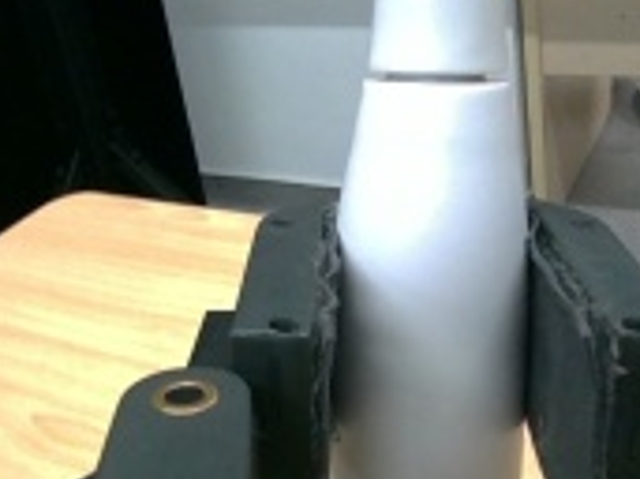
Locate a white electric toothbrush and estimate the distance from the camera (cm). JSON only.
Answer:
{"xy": [432, 256], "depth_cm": 9.0}

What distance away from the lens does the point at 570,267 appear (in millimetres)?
87

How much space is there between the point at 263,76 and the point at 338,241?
1.484 meters

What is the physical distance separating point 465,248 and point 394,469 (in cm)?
2.7

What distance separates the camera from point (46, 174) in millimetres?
1571

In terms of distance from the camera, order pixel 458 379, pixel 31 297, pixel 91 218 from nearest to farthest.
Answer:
pixel 458 379
pixel 31 297
pixel 91 218

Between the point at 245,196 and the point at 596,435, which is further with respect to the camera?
the point at 245,196

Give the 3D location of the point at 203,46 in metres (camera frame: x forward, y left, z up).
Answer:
(1.575, 0.222, 0.373)

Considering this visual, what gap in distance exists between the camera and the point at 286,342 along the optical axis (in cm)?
7.5

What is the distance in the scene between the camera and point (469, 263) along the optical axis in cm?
9.1

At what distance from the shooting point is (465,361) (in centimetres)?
9.3

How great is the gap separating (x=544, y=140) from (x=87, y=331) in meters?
1.086

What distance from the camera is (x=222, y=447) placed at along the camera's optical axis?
0.212ft

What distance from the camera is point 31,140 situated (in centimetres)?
152.3

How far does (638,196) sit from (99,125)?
3.298 feet

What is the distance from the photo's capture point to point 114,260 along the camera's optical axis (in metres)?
0.478

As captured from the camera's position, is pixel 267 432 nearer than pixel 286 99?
Yes

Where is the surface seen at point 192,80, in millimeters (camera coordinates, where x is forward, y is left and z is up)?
(1631, 252, 319)
